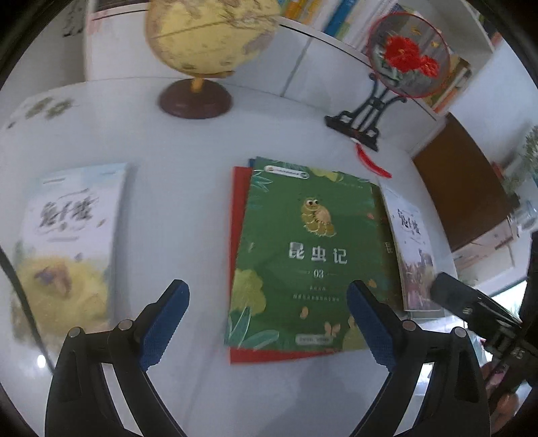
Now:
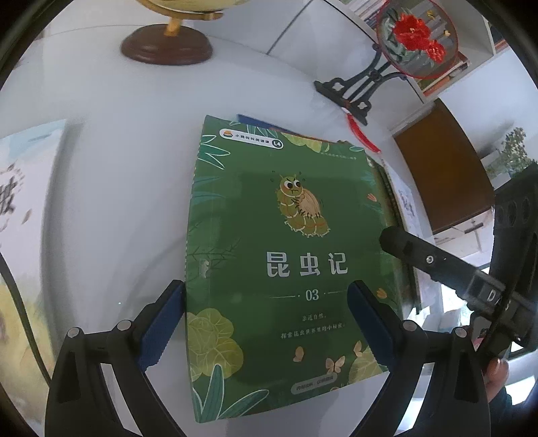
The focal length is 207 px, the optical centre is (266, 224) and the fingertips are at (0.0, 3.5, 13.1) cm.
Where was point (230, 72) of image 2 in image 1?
[247, 120]
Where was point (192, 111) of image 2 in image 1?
[222, 155]
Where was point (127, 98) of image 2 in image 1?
[170, 147]
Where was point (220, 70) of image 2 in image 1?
[241, 118]
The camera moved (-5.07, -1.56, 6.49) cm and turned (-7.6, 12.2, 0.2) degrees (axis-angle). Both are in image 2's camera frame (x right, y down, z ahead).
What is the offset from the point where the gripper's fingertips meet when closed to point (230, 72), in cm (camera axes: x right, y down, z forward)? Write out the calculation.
Same point in image 1: (247, 120)
Lens distortion: too large to triangulate
Estimated depth ≈ 22.3 cm
Right of the camera ≈ -5.0 cm
Down from the camera ≈ -20.7 cm
Offset = (right, down, depth) - fingertips = (-5.0, -20.7, 22.3) - (0.0, 3.5, 13.1) = (-5.0, -24.2, 9.2) cm
Between the fingers? no
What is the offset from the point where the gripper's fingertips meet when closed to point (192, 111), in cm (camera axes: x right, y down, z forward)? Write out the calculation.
Same point in image 1: (222, 155)
Lens distortion: too large to triangulate
Estimated depth ≈ 16.5 cm
Right of the camera ≈ -7.0 cm
Down from the camera ≈ -10.6 cm
Offset = (right, down, depth) - fingertips = (-7.0, -10.6, 16.5) - (0.0, 3.5, 13.1) = (-7.0, -14.1, 3.4) cm
Between the fingers? no
